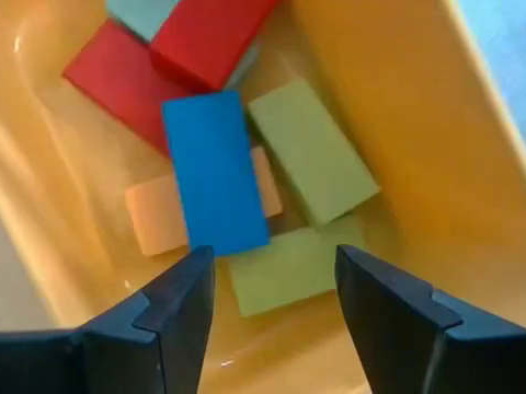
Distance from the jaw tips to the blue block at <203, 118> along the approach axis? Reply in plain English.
4.9 cm.
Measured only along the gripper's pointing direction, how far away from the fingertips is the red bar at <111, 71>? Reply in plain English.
6.1 cm in the pointing direction.
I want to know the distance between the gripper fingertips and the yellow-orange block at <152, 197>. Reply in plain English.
I'd put it at 6.3 cm.
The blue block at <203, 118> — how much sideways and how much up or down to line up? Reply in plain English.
Approximately 2.8 cm to the left and 3.5 cm up.
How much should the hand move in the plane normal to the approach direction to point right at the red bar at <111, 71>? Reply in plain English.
Aligning the claw with the red bar at <111, 71> in gripper coordinates takes 6.7 cm to the left and 5.3 cm up.
